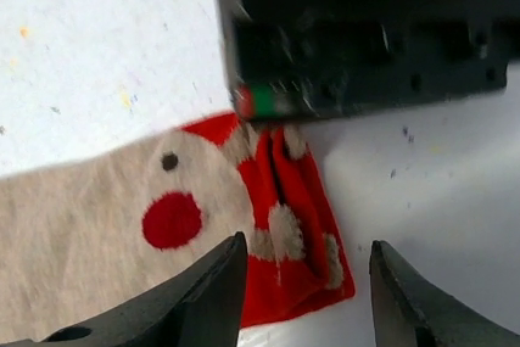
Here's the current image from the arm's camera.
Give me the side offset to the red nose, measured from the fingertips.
Left by 5.5 cm.
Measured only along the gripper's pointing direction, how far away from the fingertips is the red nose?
3.1 cm.
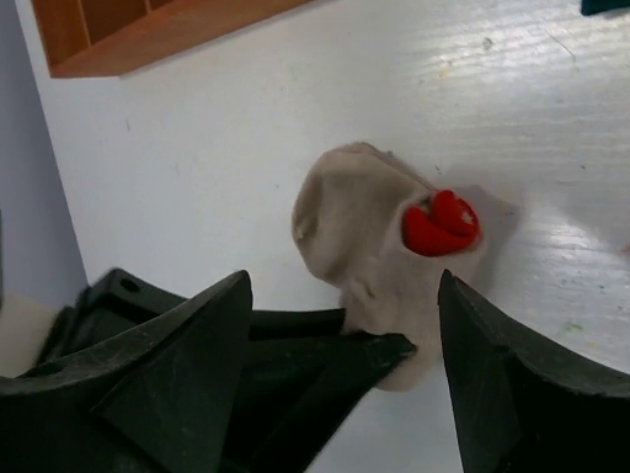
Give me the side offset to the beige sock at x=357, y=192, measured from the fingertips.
Right by 0.3 cm.
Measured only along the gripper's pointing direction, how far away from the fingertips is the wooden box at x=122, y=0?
22.2 cm.
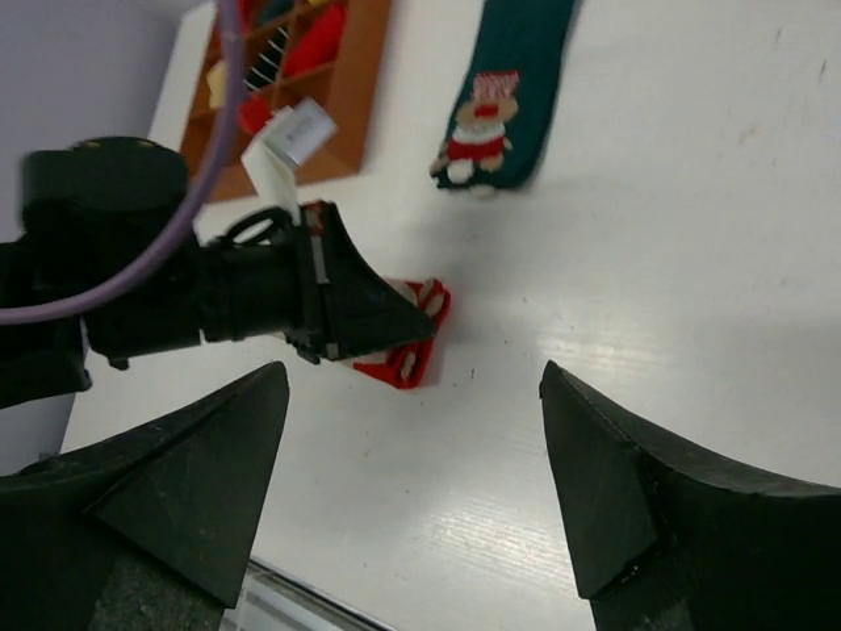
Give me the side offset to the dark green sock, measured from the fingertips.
Right by 5.6 cm.
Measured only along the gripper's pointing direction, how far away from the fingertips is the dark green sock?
28.3 cm.
